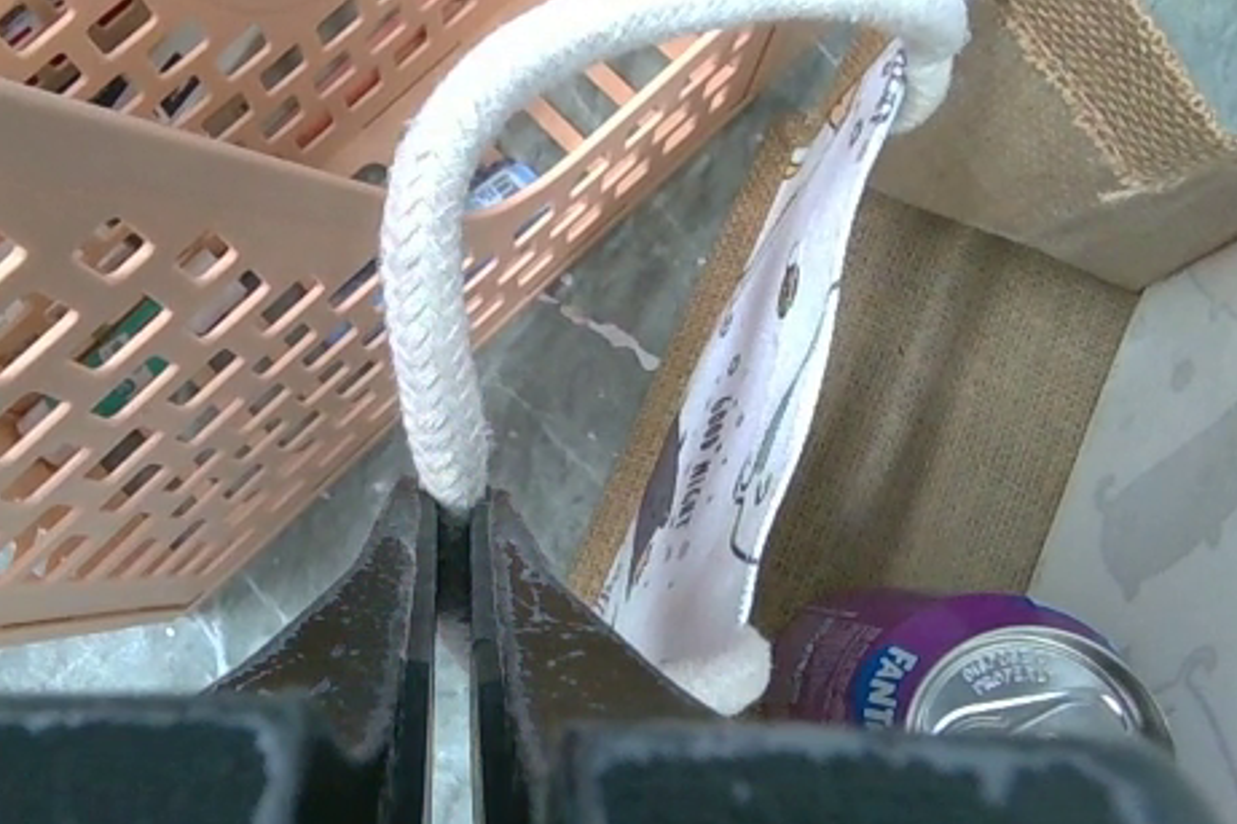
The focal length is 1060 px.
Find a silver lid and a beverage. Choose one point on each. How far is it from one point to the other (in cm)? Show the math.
Silver lid: pixel (1039, 683), depth ≈ 21.1 cm
Beverage: pixel (884, 658), depth ≈ 22.5 cm
Difference across the image ≈ 2.6 cm
Depth difference = 22.5 - 21.1 = 1.4 cm
Total distance = sqrt(difference across the image^2 + depth difference^2) = sqrt(2.6^2 + 1.4^2) = 3.0 cm
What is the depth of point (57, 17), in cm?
21.8
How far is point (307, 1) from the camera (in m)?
0.27
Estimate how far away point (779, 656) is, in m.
0.30
